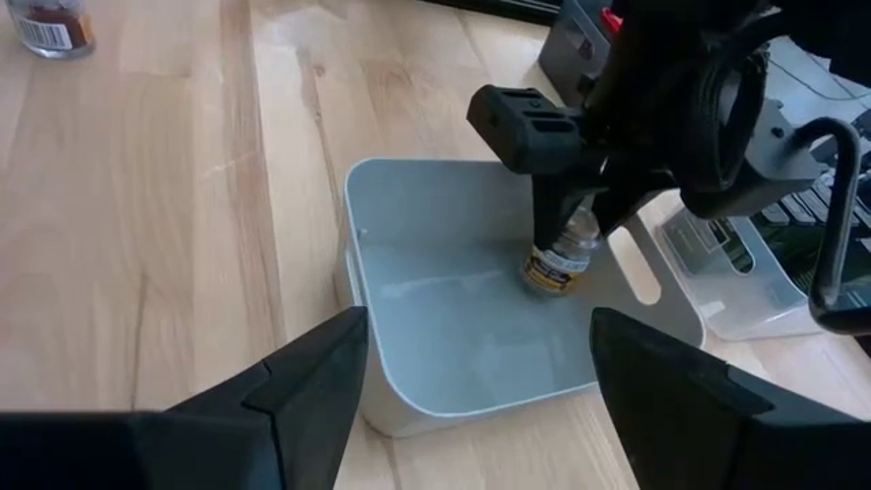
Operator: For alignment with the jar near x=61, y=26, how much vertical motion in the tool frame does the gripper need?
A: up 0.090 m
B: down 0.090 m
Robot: A
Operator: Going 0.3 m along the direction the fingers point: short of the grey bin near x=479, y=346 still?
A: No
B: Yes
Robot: A
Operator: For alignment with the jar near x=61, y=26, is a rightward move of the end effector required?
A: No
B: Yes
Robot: A
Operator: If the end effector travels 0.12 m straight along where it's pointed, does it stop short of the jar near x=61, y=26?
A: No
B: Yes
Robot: B
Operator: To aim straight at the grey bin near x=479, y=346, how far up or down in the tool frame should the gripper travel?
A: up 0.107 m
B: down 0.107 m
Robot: B
